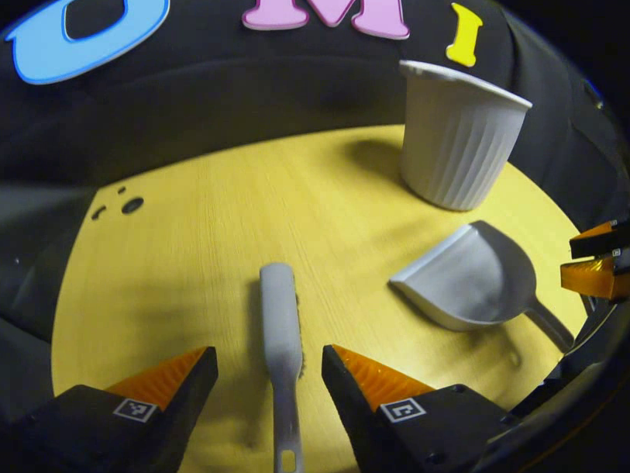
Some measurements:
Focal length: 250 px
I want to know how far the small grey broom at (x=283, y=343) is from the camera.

18.0 centimetres, roughly.

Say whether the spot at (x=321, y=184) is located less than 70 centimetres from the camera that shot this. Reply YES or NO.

YES

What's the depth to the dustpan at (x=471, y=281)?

Approximately 28.7 centimetres.

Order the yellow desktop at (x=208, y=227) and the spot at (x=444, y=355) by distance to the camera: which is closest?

The spot at (x=444, y=355) is nearer the lens.

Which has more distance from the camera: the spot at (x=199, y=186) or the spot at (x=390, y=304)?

The spot at (x=199, y=186), it's more distant.

